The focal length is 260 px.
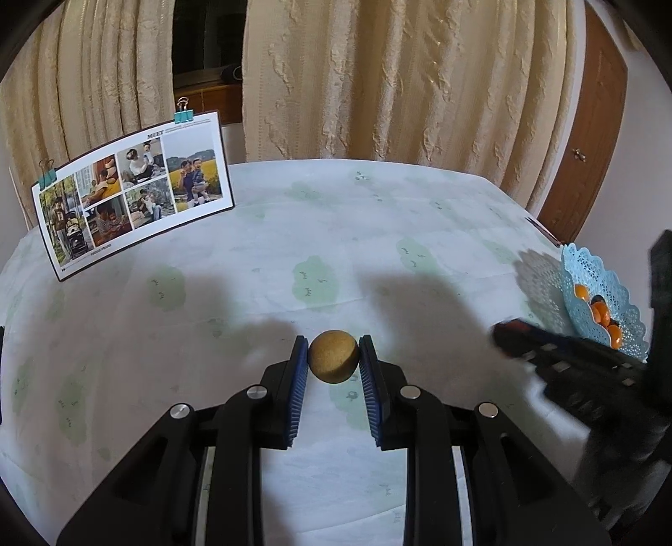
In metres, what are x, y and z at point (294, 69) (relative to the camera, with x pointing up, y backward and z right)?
(0.494, -0.462, -0.093)

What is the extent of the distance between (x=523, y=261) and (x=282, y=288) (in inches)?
13.46

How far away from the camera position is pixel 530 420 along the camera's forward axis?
148mm

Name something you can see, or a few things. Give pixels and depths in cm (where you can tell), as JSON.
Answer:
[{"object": "photo collage card", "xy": [130, 191], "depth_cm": 24.1}, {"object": "brown wooden door", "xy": [588, 135]}, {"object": "round tan-brown fruit", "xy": [333, 356], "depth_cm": 11.0}]

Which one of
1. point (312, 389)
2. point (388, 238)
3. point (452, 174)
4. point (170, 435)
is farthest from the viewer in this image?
point (452, 174)

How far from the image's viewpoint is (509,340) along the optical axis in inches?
5.44

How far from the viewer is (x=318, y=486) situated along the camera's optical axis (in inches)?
4.80

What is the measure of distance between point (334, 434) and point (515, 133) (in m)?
1.02

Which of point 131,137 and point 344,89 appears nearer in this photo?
point 131,137

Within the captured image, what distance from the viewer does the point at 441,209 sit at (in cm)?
38.6

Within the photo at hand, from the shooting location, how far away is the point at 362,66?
0.51 m

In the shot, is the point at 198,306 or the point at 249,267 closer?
the point at 198,306

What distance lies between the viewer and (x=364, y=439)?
14.8 centimetres

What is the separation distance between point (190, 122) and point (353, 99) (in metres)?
0.50

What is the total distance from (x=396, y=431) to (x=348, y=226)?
27.9cm

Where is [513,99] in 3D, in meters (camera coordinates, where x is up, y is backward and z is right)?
(0.607, -0.561, 0.615)

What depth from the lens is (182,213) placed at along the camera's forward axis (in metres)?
0.30

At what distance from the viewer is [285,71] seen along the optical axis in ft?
1.53
